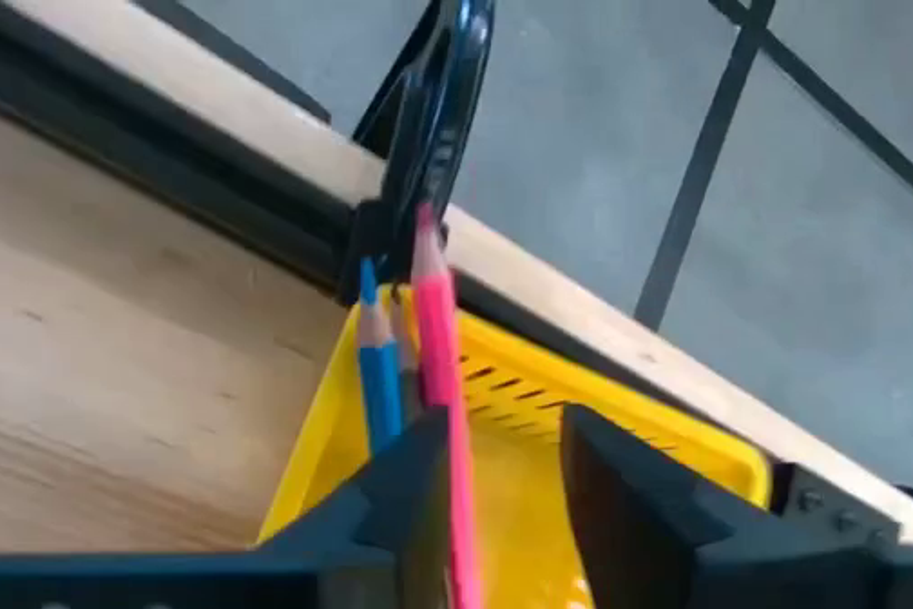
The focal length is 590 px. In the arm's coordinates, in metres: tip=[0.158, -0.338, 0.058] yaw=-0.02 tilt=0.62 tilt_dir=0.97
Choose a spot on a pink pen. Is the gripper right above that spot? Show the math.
Pink pen: at (442, 388)
Going straight down, the gripper lands at: (407, 421)
Gap right in the image ≈ -0.009 m (measured parallel to the ground, though from here the point appears right of the landing spot)
Gap up in the image ≈ 0.007 m
Image right, in the arm's axes = (cos(yaw), sin(yaw)) = (cos(-0.02), sin(-0.02)) = (1.000, -0.020)
Image up, in the arm's axes = (-sin(yaw), cos(yaw)) = (0.020, 1.000)
Move = gap right * image right + gap up * image up = -0.009 * (1.000, -0.020) + 0.007 * (0.020, 1.000) = (-0.009, 0.007) m
Target = tip + move = (0.158, -0.338) + (-0.009, 0.007) = (0.149, -0.331) m
Length of the move = sqrt((-0.009)^2 + 0.007^2) = 0.011 m
Lined up (within 0.02 m)? 0.011 < 0.02, so yes
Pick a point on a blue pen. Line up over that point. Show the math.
Blue pen: at (379, 370)
Going straight down, the gripper lands at: (407, 421)
Gap right in the image ≈ -0.022 m
Gap up in the image ≈ 0.011 m
Image right, in the arm's axes = (cos(yaw), sin(yaw)) = (cos(-0.02), sin(-0.02)) = (1.000, -0.020)
Image up, in the arm's axes = (-sin(yaw), cos(yaw)) = (0.020, 1.000)
Move = gap right * image right + gap up * image up = -0.022 * (1.000, -0.020) + 0.011 * (0.020, 1.000) = (-0.022, 0.011) m
Target = tip + move = (0.158, -0.338) + (-0.022, 0.011) = (0.136, -0.327) m
Length of the move = sqrt((-0.022)^2 + 0.011^2) = 0.025 m
Already lined up (within 0.02 m)? 0.025 >= 0.02, so no
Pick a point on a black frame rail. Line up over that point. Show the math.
Black frame rail: at (124, 173)
Going straight down, the gripper lands at: (407, 421)
Gap right in the image ≈ -0.078 m
Gap up in the image ≈ 0.062 m
Image right, in the arm's axes = (cos(yaw), sin(yaw)) = (cos(-0.02), sin(-0.02)) = (1.000, -0.020)
Image up, in the arm's axes = (-sin(yaw), cos(yaw)) = (0.020, 1.000)
Move = gap right * image right + gap up * image up = -0.078 * (1.000, -0.020) + 0.062 * (0.020, 1.000) = (-0.077, 0.064) m
Target = tip + move = (0.158, -0.338) + (-0.077, 0.064) = (0.081, -0.274) m
Length of the move = sqrt((-0.077)^2 + 0.064^2) = 0.100 m
Already lined up (within 0.02 m)? 0.100 >= 0.02, so no
